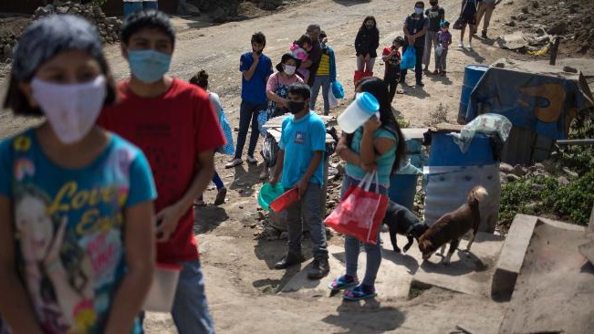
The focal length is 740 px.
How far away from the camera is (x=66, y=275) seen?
2.29m

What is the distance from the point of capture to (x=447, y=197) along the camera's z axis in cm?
753

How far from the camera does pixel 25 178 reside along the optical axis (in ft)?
7.36

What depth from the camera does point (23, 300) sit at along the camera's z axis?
2.28 meters

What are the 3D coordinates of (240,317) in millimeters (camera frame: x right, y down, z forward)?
(-411, 1092, 5364)

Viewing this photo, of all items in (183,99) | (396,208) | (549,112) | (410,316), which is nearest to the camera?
(183,99)

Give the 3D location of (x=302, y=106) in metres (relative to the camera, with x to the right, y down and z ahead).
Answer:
(0.05, -0.55, 6.72)

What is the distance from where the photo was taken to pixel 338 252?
7320mm

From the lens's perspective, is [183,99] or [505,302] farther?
[505,302]

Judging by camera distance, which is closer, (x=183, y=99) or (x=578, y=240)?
(x=183, y=99)

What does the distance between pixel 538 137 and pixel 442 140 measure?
3.53 meters

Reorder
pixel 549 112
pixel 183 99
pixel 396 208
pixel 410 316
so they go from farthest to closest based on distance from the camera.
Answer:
pixel 549 112 → pixel 396 208 → pixel 410 316 → pixel 183 99

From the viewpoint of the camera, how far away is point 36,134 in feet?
7.55

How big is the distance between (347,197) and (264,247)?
2.45m

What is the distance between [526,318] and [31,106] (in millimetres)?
3536

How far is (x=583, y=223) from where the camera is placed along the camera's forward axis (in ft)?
25.8

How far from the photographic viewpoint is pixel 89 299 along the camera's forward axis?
233cm

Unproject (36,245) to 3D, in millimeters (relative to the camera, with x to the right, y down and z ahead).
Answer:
(-799, 239, 2263)

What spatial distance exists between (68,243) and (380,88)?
3517 mm

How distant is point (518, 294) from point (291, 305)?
1811mm

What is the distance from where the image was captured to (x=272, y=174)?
295 inches

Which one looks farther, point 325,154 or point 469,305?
point 325,154

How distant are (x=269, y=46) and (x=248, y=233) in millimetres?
11398
